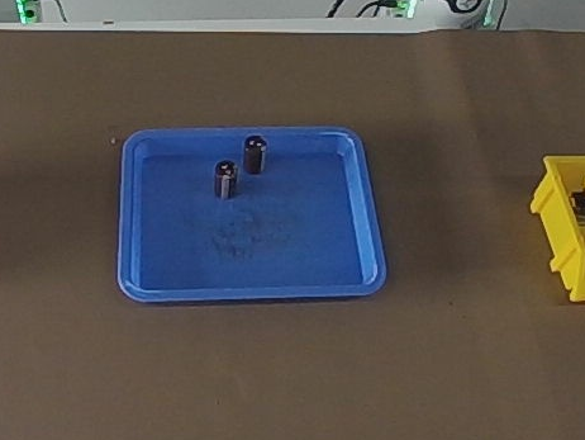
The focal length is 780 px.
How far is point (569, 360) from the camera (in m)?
0.925
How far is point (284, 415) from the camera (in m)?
0.884
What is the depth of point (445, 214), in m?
1.046
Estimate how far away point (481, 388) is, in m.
0.907
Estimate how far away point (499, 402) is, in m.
0.898
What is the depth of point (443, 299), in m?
0.974
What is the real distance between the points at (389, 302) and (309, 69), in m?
0.404
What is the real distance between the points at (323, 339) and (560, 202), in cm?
36.2
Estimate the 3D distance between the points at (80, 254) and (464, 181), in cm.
53.3
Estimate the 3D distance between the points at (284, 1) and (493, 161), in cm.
105.6
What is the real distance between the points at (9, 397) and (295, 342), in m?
0.341
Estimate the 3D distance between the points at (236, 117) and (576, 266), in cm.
49.5
